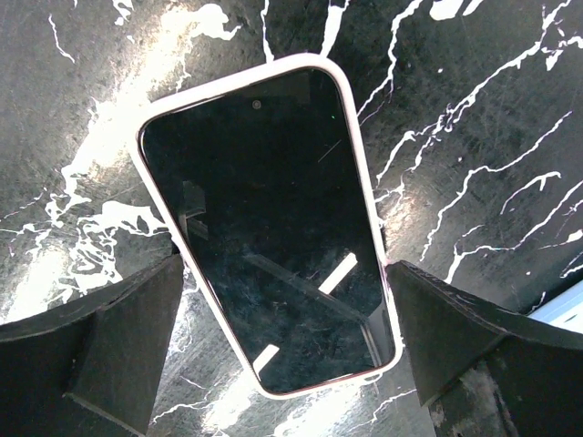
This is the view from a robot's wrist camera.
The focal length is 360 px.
1. So how far away from us is the phone in this picture? Tell me briefly.
The depth is 0.123 m.
2. How wide does the phone measure? Tell me briefly.
Approximately 0.079 m.
